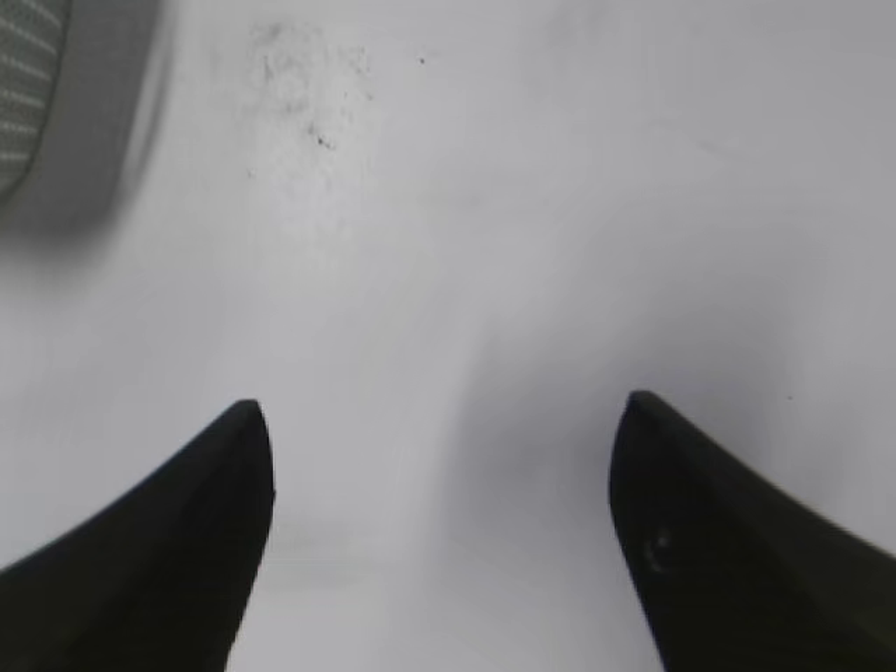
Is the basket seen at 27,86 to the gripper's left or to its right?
Left

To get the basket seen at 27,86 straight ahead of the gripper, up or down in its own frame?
Up

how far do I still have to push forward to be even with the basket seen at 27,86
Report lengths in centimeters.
14.7 cm

